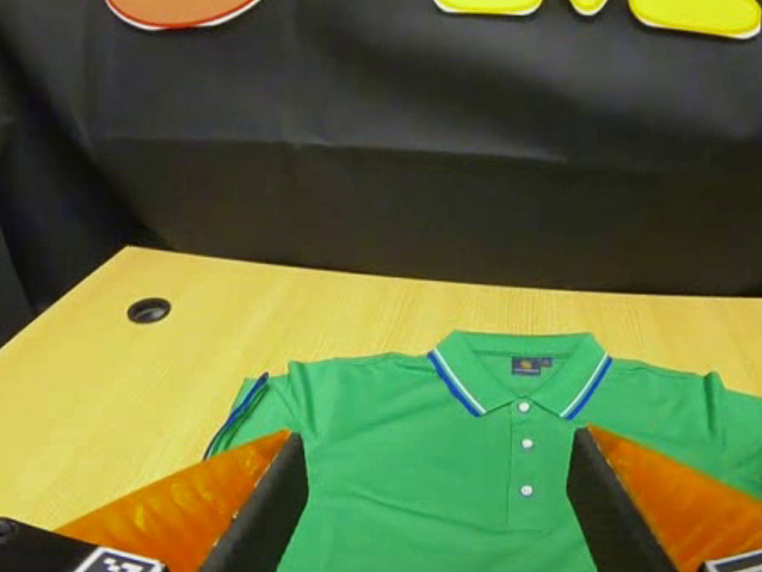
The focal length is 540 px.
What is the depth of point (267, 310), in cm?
55.7
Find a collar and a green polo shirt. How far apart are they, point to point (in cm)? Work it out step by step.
Collar: at (466, 353), depth ≈ 48.9 cm
Green polo shirt: at (451, 518), depth ≈ 31.8 cm
Gap across the image ≈ 9.1 cm
Depth gap = 48.9 - 31.8 = 17.1 cm
Distance = √(gap across the image² + depth gap²) = √(9.1² + 17.1²) = 19.4 cm
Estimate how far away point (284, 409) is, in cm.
41.7
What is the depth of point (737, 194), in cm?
53.8
